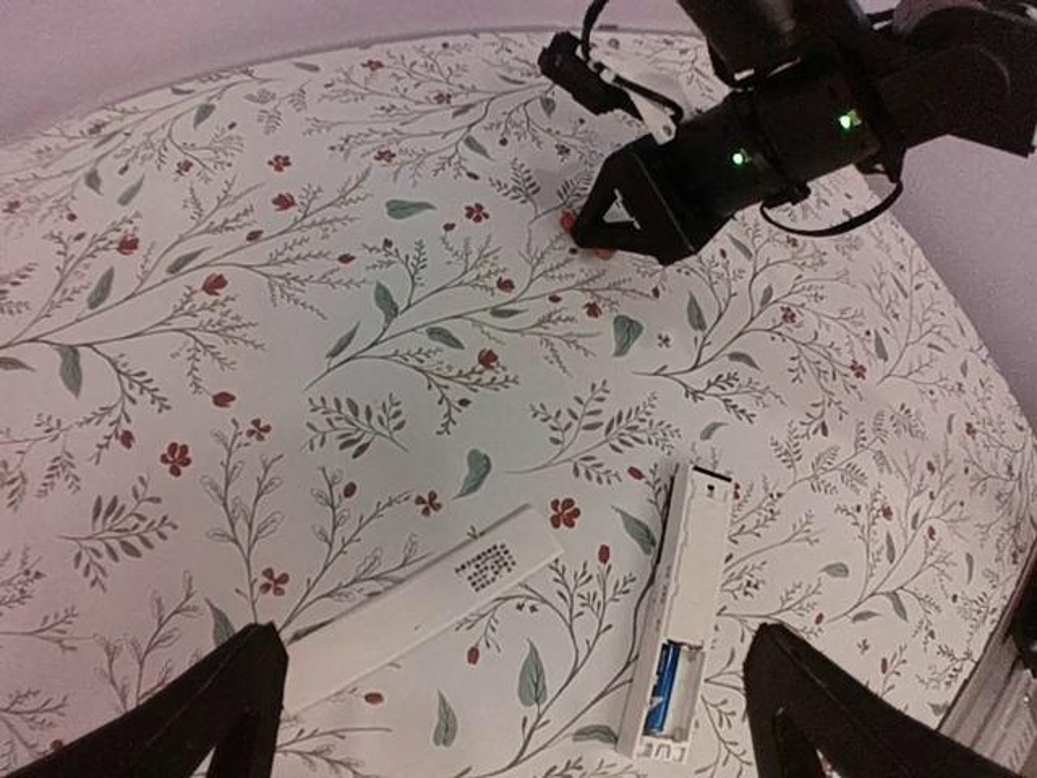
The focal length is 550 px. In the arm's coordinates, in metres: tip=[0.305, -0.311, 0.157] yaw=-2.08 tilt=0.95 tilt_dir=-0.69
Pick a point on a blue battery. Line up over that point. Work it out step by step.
Blue battery: pixel (671, 652)
Spot straight below the gripper: (429, 659)
Gap right in the image ~ 0.110 m
Gap up in the image ~ 0.001 m
Image right, in the arm's axes = (cos(yaw), sin(yaw)) = (cos(-2.08), sin(-2.08)) = (-0.487, -0.873)
Image up, in the arm's axes = (-sin(yaw), cos(yaw)) = (0.873, -0.487)
Move = gap right * image right + gap up * image up = 0.110 * (-0.487, -0.873) + 0.001 * (0.873, -0.487) = (-0.053, -0.097) m
Goal = tip + move = (0.305, -0.311) + (-0.053, -0.097) = (0.252, -0.408) m
Distance to move = sqrt((-0.053)**2 + (-0.097)**2) = 0.111 m
Lined up to begin with (within 0.02 m)? 0.111 >= 0.02, so no
